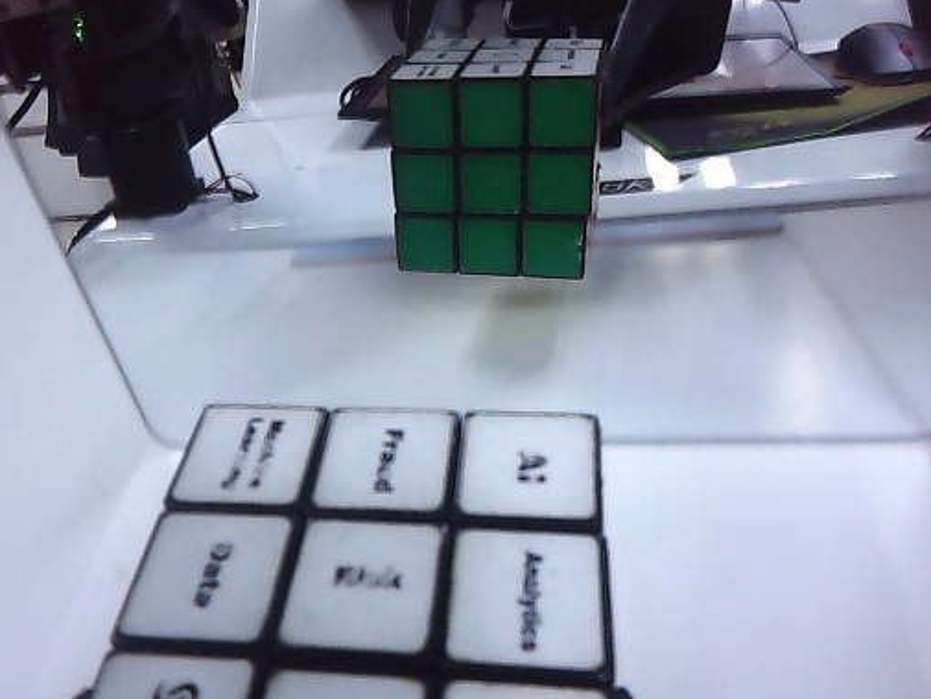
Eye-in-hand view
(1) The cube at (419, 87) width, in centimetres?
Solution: 1.7 centimetres.
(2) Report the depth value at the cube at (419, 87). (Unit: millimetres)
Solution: 216 millimetres.
